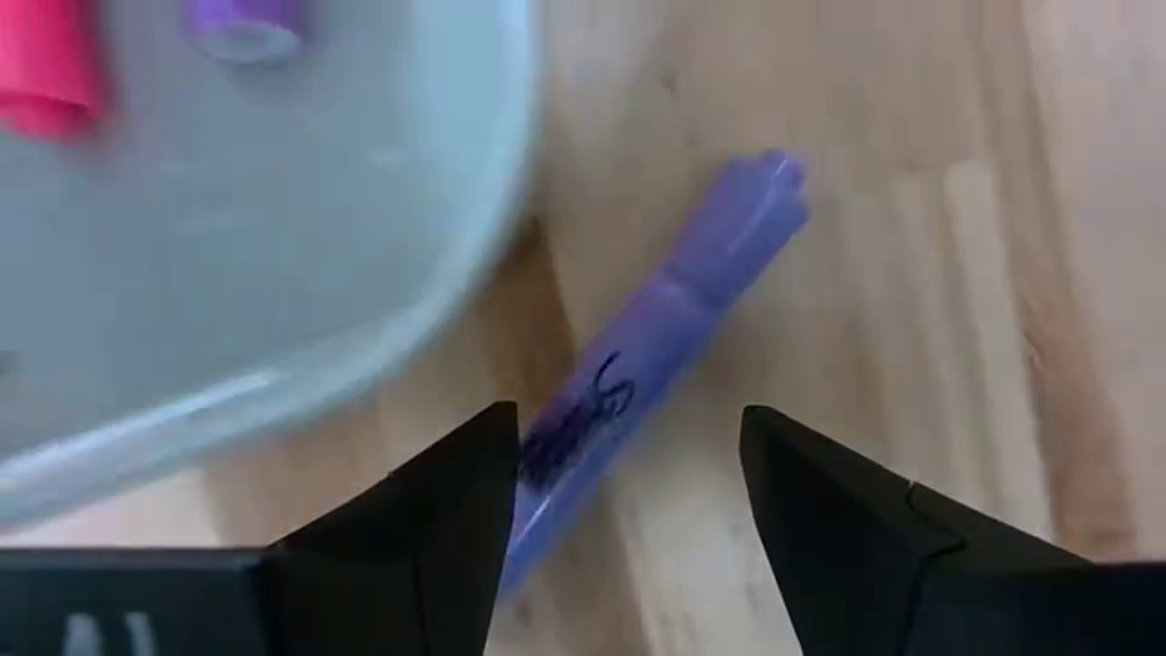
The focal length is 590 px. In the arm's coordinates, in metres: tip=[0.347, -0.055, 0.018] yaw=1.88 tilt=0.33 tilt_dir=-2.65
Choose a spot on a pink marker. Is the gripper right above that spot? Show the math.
Pink marker: at (50, 71)
Going straight down, the gripper lands at: (640, 430)
Error right in the image ≈ -0.110 m
Error up in the image ≈ 0.069 m
Image right, in the arm's axes = (cos(yaw), sin(yaw)) = (cos(1.88), sin(1.88)) = (-0.304, 0.953)
Image up, in the arm's axes = (-sin(yaw), cos(yaw)) = (-0.953, -0.304)
Move = error right × image right + error up × image up = -0.110 × (-0.304, 0.953) + 0.069 × (-0.953, -0.304) = (-0.032, -0.126) m
Target = tip + move = (0.347, -0.055) + (-0.032, -0.126) = (0.315, -0.181) m
Distance to move = √((-0.032)² + (-0.126)²) = 0.130 m
Lined up (within 0.02 m)? 0.130 ≥ 0.02, so no
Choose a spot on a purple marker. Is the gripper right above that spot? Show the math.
Purple marker: at (747, 219)
Going straight down, the gripper lands at: (640, 430)
Error right in the image ≈ 0.020 m
Error up in the image ≈ 0.040 m
Image right, in the arm's axes = (cos(yaw), sin(yaw)) = (cos(1.88), sin(1.88)) = (-0.304, 0.953)
Image up, in the arm's axes = (-sin(yaw), cos(yaw)) = (-0.953, -0.304)
Move = error right × image right + error up × image up = 0.020 × (-0.304, 0.953) + 0.040 × (-0.953, -0.304) = (-0.044, 0.007) m
Target = tip + move = (0.347, -0.055) + (-0.044, 0.007) = (0.303, -0.048) m
Distance to move = √((-0.044)² + 0.007²) = 0.045 m
Lined up (within 0.02 m)? 0.045 ≥ 0.02, so no
